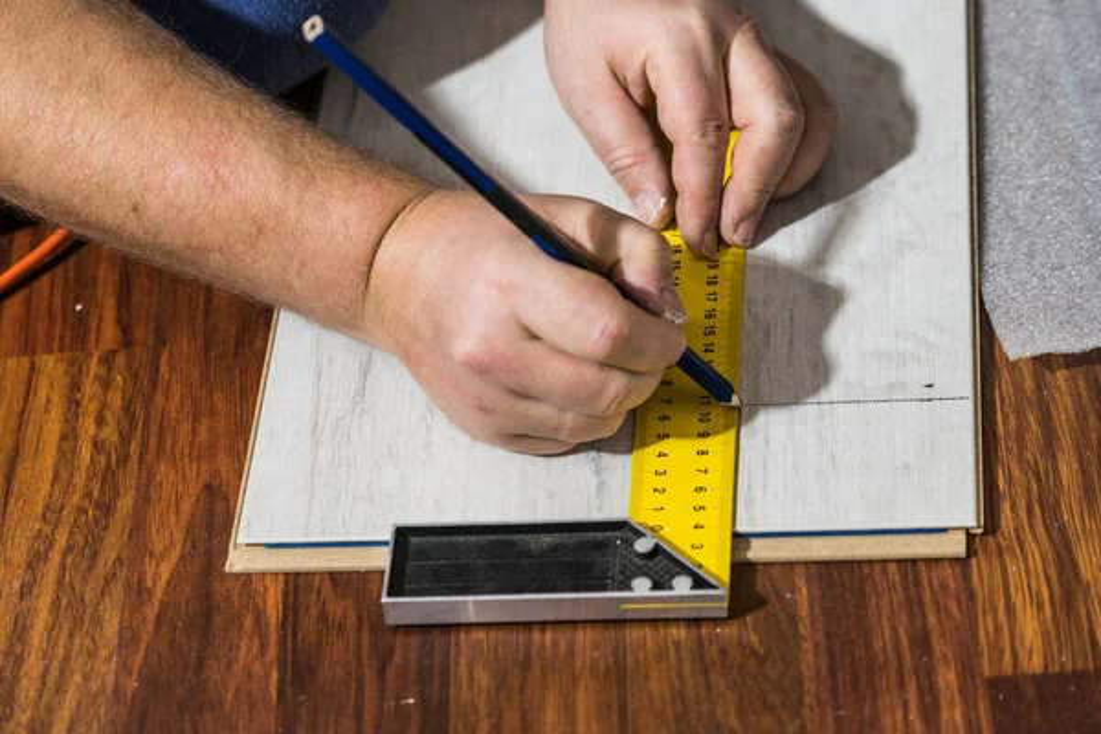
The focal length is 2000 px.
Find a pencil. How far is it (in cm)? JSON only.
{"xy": [490, 188], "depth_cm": 73.8}
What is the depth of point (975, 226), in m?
0.876
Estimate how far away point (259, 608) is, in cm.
82.9
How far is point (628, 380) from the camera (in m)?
0.785
